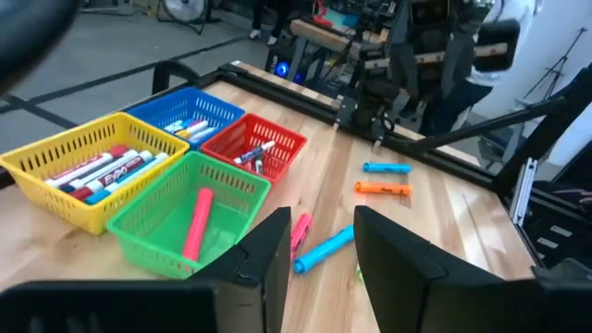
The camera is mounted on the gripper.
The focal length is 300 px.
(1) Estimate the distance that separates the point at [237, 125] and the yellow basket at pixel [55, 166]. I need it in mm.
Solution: 238
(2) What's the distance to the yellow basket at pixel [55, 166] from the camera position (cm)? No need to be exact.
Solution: 33
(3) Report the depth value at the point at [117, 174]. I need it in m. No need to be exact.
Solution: 0.36
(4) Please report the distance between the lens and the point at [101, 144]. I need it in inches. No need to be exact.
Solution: 15
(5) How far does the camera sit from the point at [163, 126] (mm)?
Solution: 484
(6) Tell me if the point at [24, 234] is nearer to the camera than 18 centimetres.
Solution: No.
